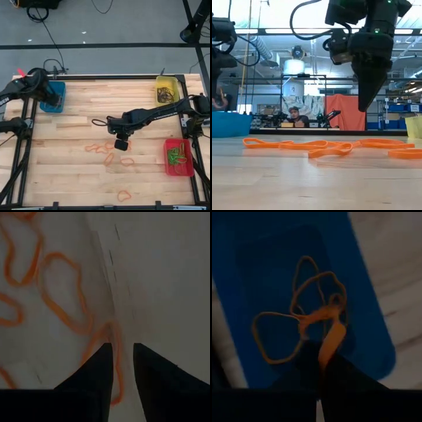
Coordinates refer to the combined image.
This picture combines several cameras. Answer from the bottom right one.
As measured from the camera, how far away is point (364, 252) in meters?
0.23

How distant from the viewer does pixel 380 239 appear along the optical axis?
0.23 m

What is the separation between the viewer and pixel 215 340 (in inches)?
8.17

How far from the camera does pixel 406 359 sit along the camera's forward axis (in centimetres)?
23.2

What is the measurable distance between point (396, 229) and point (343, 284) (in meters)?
0.10

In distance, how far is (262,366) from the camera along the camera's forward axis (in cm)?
21.0

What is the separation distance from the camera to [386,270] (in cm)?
23.2

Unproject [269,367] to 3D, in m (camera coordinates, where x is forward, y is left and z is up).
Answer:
(0.208, 0.054, -0.058)

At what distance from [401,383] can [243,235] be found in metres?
0.25

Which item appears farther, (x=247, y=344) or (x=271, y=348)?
(x=271, y=348)

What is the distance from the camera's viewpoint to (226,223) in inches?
6.91

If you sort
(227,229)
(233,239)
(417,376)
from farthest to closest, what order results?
1. (417,376)
2. (233,239)
3. (227,229)

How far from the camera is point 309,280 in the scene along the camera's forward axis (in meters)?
0.22

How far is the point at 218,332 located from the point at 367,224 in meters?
0.22

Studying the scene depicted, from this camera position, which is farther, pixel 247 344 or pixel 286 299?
pixel 286 299

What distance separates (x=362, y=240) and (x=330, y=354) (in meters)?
0.18

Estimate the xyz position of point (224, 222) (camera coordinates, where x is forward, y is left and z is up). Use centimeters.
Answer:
(17.3, 8.8, 9.0)
